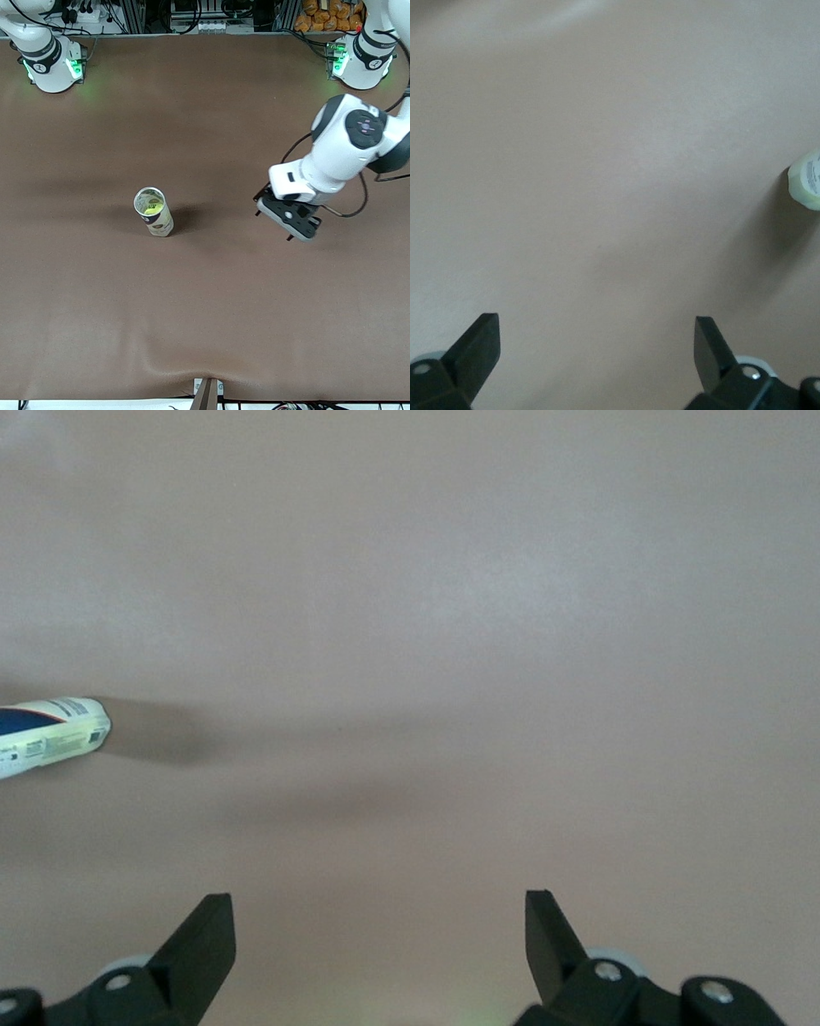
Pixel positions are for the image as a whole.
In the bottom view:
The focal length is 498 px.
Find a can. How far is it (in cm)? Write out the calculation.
Position in the image: (53, 734)
Edge pixels: (46, 701), (57, 760)
Span in the image = √((57 - 46)² + (760 - 701)²) = 60 px
Physical span ≈ 7.0 cm
Depth = focal length × physical span / span in the image = 498 × 7.0 / 60 = 58.1 cm
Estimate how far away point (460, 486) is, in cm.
58.4
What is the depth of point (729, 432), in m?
0.562
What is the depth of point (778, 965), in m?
0.660
